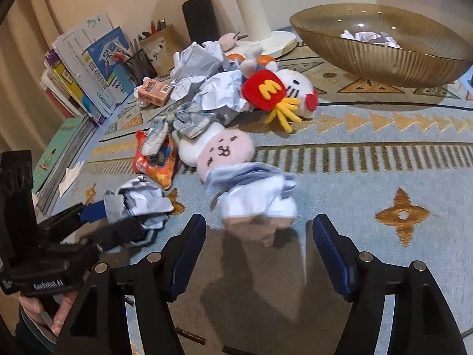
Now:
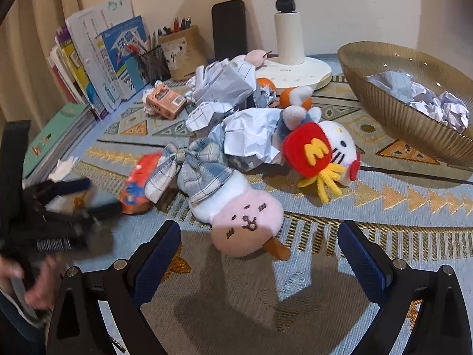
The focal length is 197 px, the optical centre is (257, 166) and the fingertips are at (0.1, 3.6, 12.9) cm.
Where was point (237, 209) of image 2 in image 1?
[213, 143]
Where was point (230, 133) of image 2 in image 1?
[205, 94]
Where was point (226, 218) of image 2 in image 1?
[206, 152]
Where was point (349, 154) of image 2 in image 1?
[303, 89]
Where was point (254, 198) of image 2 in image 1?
[227, 133]
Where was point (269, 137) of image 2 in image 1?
[236, 91]
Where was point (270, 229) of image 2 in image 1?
[241, 154]
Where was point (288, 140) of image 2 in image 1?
[245, 85]
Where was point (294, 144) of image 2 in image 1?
[249, 88]
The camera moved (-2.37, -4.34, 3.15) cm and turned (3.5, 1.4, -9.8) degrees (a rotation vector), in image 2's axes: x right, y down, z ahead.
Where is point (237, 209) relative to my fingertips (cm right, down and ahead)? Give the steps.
In image 1: (213, 143)
Lens distortion: small
Without the rotation = (213, 143) rotated by (-3.5, -1.4, 9.8) degrees = (212, 147)
Disparity in y = 147 - 209 = -62 px
Pixels from centre = 147 - 166 = -19 px
Depth = (focal length × move down - pixels from centre × move ahead) / disparity = (197 × (-4.34) - (-19) × 3.15) / (-62) = (-854.98 - (-59.85)) / (-62) = -795.13 / (-62) = 12.8 cm
Right of the camera = (x - centre x) × depth / focal length = (237 - 257) × 12.8 / 197 = -1.3 cm
Down from the camera = (y - centre y) × depth / focal length = (209 - 166) × 12.8 / 197 = 2.8 cm
Offset = (right, down, depth) - fingertips = (-1.3, 2.8, 12.8) - (0.1, 3.6, 12.9) = (-1.4, -0.8, -0.1) cm
Would the fingertips close on that exact spot? yes
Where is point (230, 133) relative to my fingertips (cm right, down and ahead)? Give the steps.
In image 1: (205, 94)
Lens distortion: too large to triangulate
Depth by eye ≈ 16.3 cm
Right of the camera = (x - centre x) × depth / focal length = (230 - 257) × 16.3 / 197 = -2.2 cm
Down from the camera = (y - centre y) × depth / focal length = (133 - 166) × 16.3 / 197 = -2.7 cm
Offset = (right, down, depth) - fingertips = (-2.2, -2.7, 16.3) - (0.1, 3.6, 12.9) = (-2.3, -6.3, 3.4) cm
Would the fingertips close on that exact spot? no
